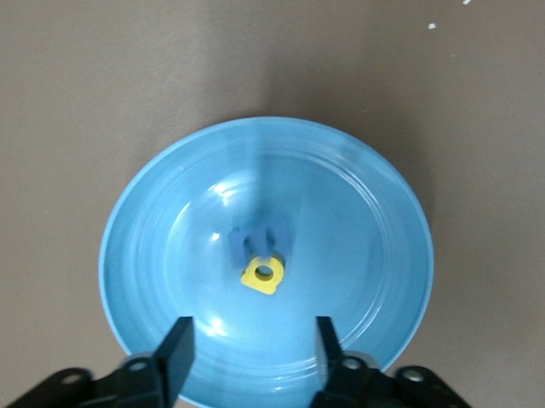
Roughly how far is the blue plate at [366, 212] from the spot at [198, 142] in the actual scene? approximately 10.8 cm
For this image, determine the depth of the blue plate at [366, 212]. approximately 20.4 cm
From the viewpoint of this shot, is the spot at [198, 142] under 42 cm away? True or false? true
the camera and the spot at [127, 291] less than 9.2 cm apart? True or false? false
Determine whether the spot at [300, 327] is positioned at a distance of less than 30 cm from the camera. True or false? true
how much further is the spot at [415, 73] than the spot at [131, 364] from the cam approximately 7.7 cm
